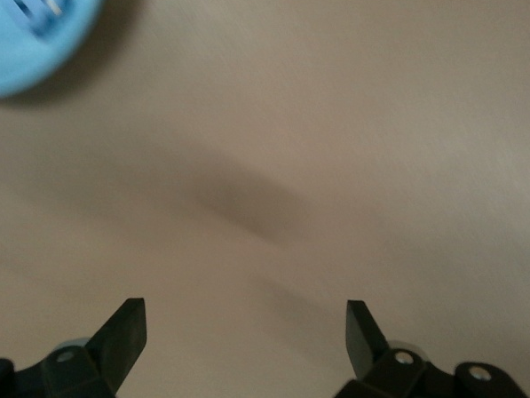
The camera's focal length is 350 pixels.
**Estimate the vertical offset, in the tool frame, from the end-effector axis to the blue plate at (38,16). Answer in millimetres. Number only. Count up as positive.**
161

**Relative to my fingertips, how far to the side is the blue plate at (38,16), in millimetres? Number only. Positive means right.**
-126

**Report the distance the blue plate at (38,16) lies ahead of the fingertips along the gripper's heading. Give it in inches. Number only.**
2.1

